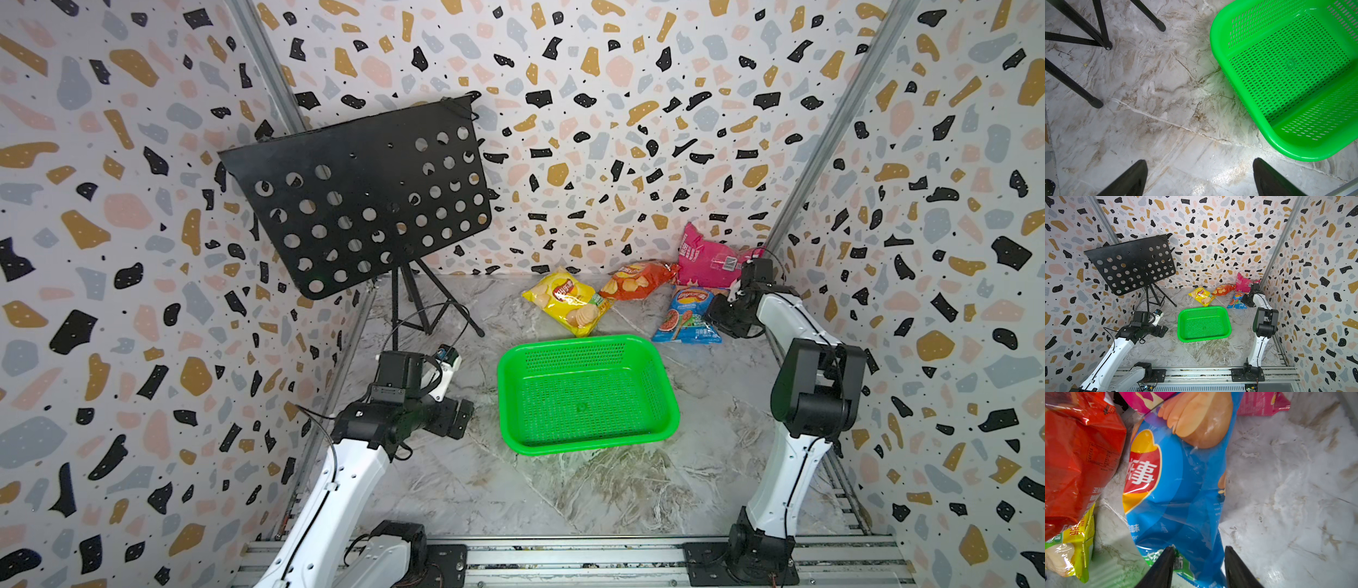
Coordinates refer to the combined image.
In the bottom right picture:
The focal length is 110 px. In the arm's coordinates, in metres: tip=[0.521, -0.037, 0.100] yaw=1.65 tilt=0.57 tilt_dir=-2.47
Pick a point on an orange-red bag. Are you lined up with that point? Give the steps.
Orange-red bag: at (1078, 460)
Where the gripper would land: (1199, 552)
Offset right in the image ≈ -0.157 m
Offset up in the image ≈ 0.084 m
Image right, in the arm's axes = (cos(yaw), sin(yaw)) = (cos(1.65), sin(1.65)) = (-0.079, 0.997)
Image up, in the arm's axes = (-sin(yaw), cos(yaw)) = (-0.997, -0.079)
Move = offset right * image right + offset up * image up = -0.157 * (-0.079, 0.997) + 0.084 * (-0.997, -0.079) = (-0.071, -0.163) m
Goal = tip + move = (0.521, -0.037) + (-0.071, -0.163) = (0.450, -0.200) m
Length of the move = sqrt((-0.071)^2 + (-0.163)^2) = 0.178 m
Lined up (within 0.02 m)? 0.178 >= 0.02, so no
